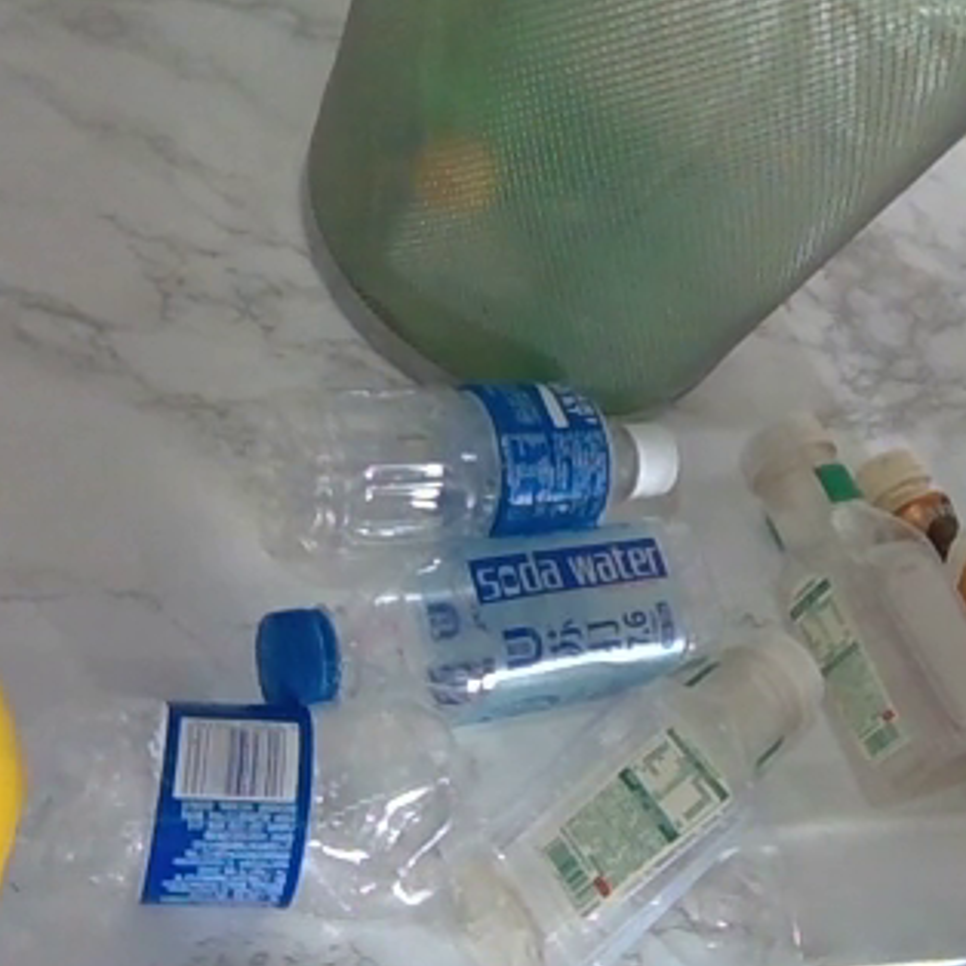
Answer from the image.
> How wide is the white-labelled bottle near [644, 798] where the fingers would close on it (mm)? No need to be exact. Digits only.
58
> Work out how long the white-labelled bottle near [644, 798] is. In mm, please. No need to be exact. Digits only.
162
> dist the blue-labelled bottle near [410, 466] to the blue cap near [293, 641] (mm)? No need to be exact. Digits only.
69
